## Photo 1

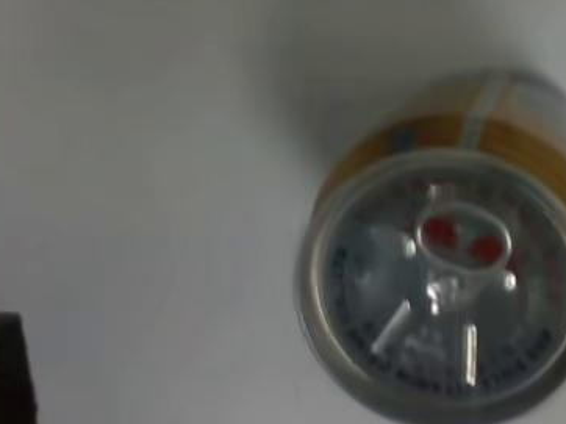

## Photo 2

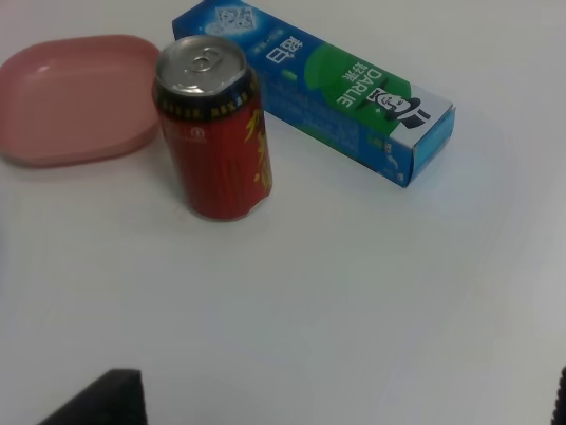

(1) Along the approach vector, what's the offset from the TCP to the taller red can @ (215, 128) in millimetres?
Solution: 292 mm from the fingertips.
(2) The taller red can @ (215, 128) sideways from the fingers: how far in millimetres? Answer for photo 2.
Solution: Best guess: 77 mm left.
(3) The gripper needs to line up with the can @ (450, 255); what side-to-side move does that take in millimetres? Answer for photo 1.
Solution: Just about 5 mm right.
